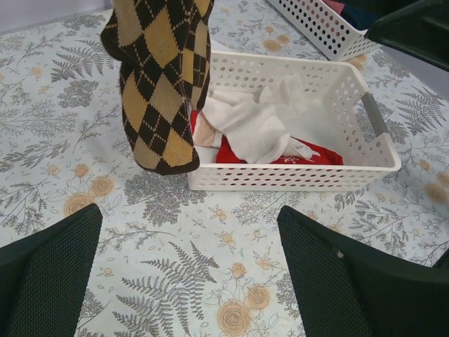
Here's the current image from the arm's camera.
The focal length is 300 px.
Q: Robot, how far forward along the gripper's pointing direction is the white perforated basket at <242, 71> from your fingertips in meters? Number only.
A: 0.362
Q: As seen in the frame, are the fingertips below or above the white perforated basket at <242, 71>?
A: below
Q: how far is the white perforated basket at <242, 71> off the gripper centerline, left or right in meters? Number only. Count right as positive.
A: +0.079
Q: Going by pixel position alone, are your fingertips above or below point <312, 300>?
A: above
